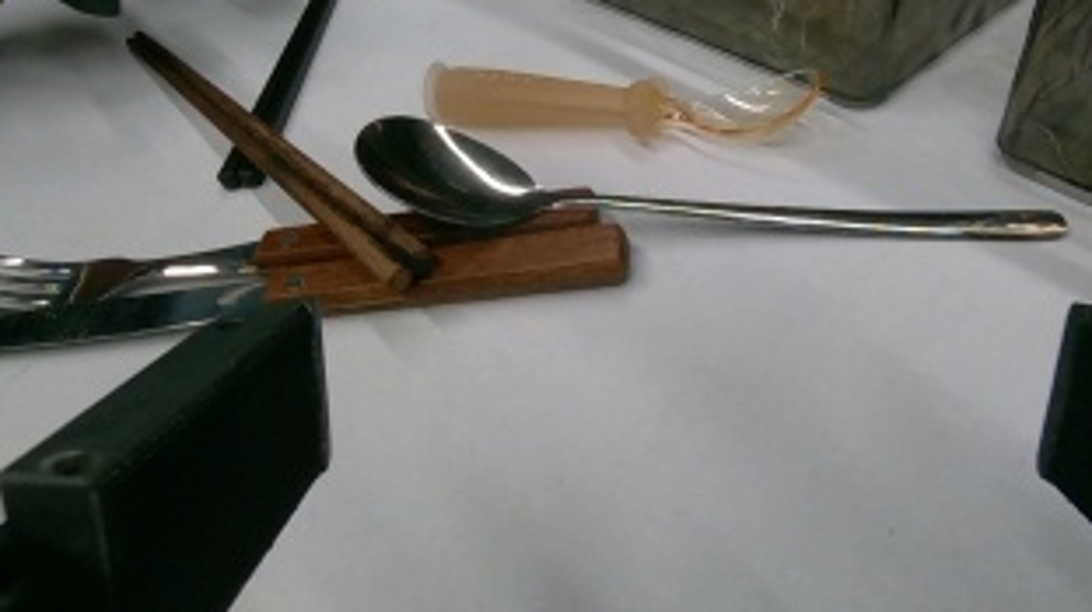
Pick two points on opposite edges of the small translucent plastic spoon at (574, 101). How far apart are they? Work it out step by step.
Real size ≈ 12.3 cm
Opposite edges: (424, 99), (806, 106)
Size in pixels = √((806 - 424)² + (106 - 99)²) = 382 px
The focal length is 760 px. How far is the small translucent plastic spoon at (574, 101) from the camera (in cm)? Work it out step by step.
Depth = focal length × real size / size in pixels = 760 × 12.3 / 382 = 24.5 cm
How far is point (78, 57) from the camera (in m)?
0.35
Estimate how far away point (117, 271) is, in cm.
22.4
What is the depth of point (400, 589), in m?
0.15
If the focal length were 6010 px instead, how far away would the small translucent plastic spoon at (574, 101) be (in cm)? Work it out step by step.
Depth = focal length × real size / size in pixels = 6010 × 12.3 / 382 = 193.5 cm
